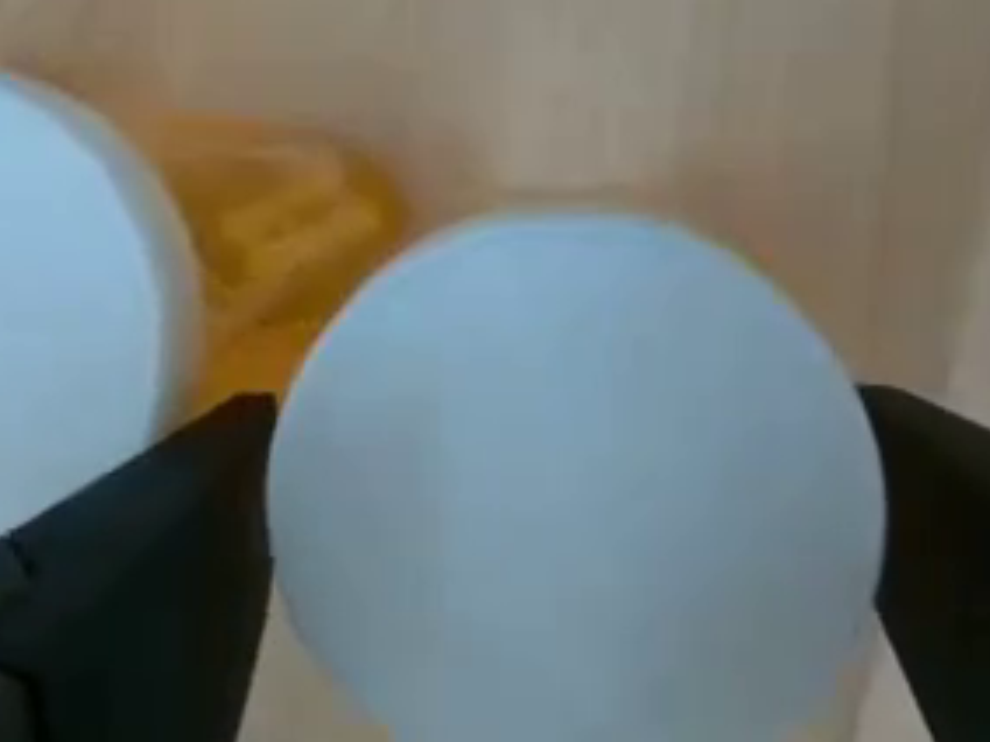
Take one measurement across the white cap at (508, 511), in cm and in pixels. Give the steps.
Real span ≈ 4.4 cm
Endpoints: (271, 511), (883, 511)
Span in pixels = 883 - 271 = 612 px
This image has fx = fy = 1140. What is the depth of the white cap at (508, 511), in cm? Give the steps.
Depth = focal length * real span / span in pixels = 1140 * 4.4 / 612 = 8.2 cm
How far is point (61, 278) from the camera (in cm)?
9.2
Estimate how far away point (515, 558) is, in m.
0.08
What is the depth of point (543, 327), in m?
0.08
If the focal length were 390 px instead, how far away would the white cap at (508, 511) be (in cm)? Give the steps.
Depth = focal length * real span / span in pixels = 390 * 4.4 / 612 = 2.8 cm
